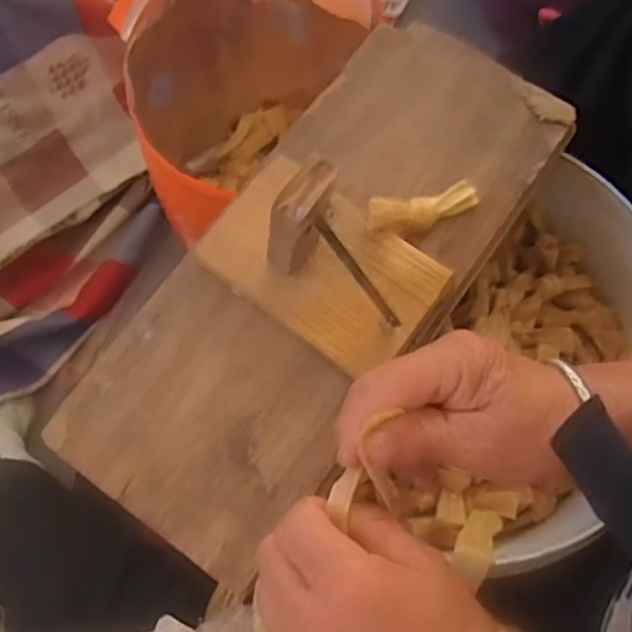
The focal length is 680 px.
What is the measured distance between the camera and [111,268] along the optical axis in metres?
0.753

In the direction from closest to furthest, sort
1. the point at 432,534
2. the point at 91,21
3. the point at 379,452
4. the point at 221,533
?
the point at 379,452 → the point at 221,533 → the point at 432,534 → the point at 91,21

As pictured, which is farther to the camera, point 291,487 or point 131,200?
point 131,200

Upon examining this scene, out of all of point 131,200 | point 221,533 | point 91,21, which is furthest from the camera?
point 131,200

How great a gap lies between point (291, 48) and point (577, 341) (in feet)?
1.275

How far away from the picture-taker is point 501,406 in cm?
29.7

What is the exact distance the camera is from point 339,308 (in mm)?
418

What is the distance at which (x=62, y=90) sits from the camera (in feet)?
2.333

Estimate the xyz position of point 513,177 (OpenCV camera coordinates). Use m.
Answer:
(0.134, -0.094, 0.456)

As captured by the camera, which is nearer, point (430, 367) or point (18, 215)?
point (430, 367)

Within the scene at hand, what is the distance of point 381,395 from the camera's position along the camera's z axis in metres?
0.299

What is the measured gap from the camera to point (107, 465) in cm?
40.7

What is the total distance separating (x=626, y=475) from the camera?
269 millimetres

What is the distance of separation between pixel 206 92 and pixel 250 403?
434 mm

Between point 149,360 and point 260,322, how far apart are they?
7.4 centimetres

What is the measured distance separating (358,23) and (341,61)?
55 mm

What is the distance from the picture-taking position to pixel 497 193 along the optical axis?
1.483 ft

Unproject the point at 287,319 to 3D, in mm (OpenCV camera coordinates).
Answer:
(-17, 2, 416)

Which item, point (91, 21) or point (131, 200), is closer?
point (91, 21)

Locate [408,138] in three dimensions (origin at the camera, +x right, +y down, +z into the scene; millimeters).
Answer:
(64, -122, 466)

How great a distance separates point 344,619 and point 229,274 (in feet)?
0.743

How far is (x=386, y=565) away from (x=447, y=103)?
32.5cm

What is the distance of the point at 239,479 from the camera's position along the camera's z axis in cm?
40.6
